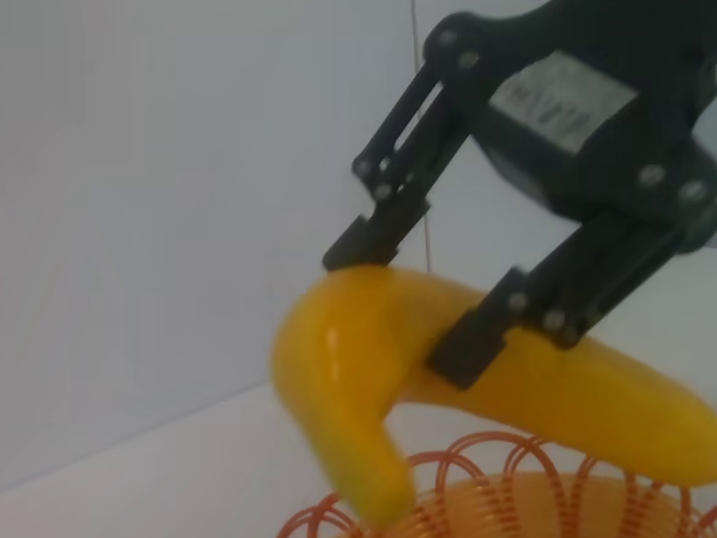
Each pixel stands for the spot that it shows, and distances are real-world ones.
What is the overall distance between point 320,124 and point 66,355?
0.232 m

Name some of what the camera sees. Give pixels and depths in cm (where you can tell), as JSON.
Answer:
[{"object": "banana", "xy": [592, 409]}, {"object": "pale wall", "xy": [121, 192], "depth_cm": 46.3}]

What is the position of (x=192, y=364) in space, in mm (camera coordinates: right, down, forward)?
(-104, 60, 513)

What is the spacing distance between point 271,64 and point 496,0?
0.855ft

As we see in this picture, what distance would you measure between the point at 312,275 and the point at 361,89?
0.140m

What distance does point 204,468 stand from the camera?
0.444 metres

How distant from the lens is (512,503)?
339mm

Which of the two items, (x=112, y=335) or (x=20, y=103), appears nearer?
(x=20, y=103)

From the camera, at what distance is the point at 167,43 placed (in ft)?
1.551

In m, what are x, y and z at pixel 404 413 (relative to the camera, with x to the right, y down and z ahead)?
(0.028, 0.088, 0.498)

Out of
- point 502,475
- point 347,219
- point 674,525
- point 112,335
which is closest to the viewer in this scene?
point 674,525

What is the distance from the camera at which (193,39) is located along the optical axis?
19.12 inches

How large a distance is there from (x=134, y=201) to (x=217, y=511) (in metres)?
0.182

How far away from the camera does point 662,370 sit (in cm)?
54.1

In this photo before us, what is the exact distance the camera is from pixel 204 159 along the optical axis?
501 millimetres

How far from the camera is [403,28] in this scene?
0.620 m

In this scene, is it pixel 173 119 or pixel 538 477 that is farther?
pixel 173 119

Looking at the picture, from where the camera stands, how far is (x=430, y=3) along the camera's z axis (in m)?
0.640
